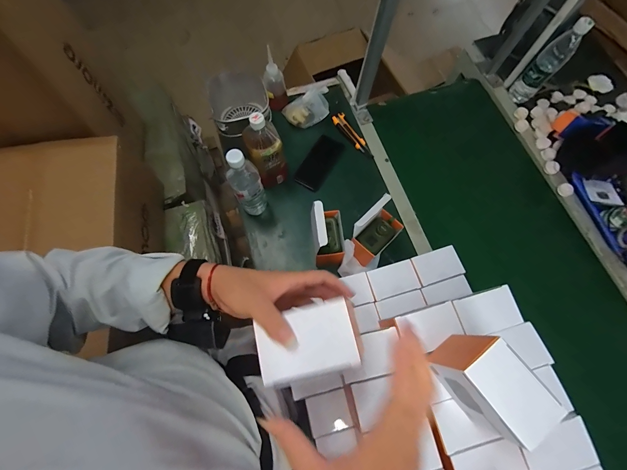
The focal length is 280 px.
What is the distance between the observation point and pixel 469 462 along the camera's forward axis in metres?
0.42

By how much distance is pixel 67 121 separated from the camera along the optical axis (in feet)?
2.42

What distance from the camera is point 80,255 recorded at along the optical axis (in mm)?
325

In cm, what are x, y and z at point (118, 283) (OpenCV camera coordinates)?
(-21.4, 5.3, 31.0)

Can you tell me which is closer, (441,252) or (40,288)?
(40,288)

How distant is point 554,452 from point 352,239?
45.0 centimetres

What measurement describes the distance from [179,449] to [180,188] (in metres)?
0.81

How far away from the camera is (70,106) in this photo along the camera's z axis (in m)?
0.70

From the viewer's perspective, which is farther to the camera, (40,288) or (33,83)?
(33,83)

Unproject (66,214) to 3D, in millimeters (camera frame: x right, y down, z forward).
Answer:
(-573, -47, 657)

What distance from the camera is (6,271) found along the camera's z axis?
0.25m

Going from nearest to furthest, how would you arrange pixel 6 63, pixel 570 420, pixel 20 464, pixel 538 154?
1. pixel 20 464
2. pixel 570 420
3. pixel 6 63
4. pixel 538 154

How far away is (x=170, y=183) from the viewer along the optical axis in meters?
0.92

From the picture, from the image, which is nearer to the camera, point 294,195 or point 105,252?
point 105,252

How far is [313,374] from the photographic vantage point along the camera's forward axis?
0.887 feet

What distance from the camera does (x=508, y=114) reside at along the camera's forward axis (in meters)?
0.89

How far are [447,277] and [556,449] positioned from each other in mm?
290

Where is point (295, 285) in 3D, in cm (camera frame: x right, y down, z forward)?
(-2.1, 5.8, 32.7)

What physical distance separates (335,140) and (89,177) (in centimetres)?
61.3

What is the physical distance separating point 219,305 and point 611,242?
0.94 metres

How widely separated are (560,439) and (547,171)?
69.7 cm

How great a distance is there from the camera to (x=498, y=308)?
1.489 feet

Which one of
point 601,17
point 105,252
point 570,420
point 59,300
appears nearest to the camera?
point 59,300
